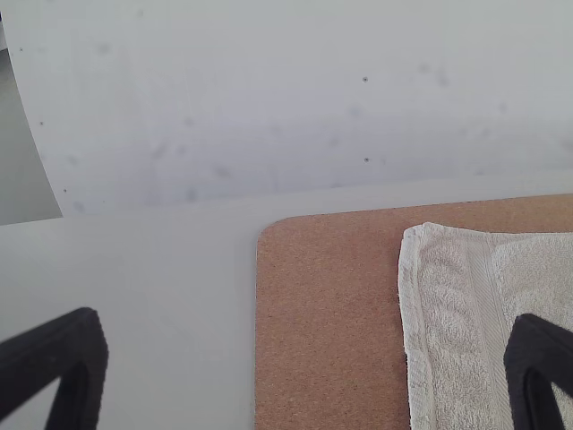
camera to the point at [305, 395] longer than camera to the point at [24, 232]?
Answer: No.
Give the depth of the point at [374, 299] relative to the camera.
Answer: About 16.0 inches.
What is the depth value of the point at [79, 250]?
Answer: About 19.0 inches.
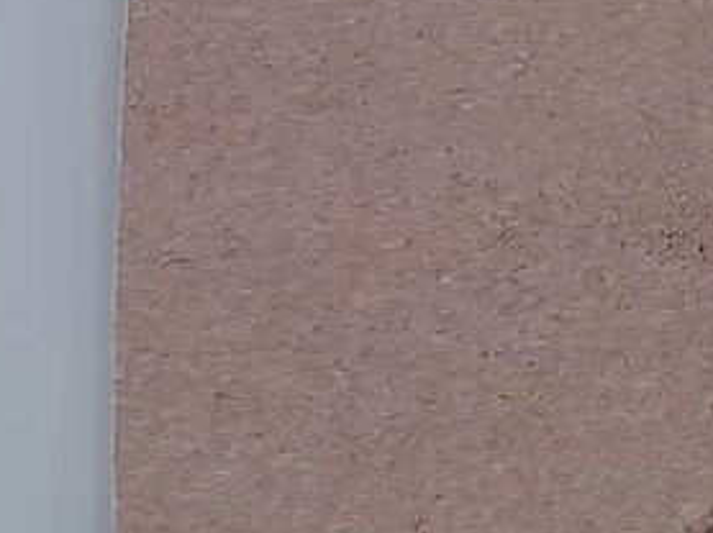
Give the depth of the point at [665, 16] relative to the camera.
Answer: About 12.1 inches.
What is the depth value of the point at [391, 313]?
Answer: About 11.2 inches.
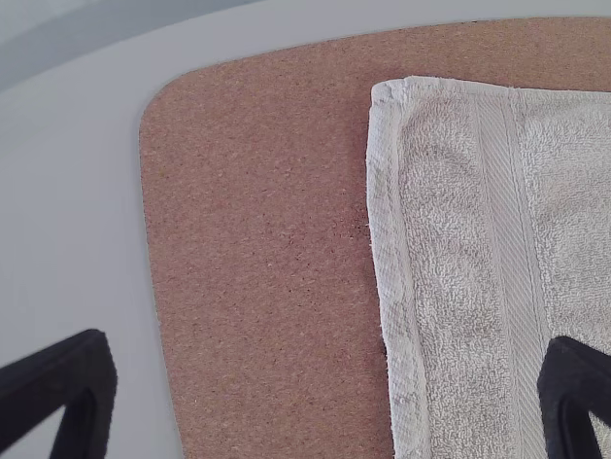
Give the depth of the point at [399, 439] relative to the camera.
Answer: About 9.6 inches.
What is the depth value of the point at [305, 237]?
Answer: About 11.0 inches.
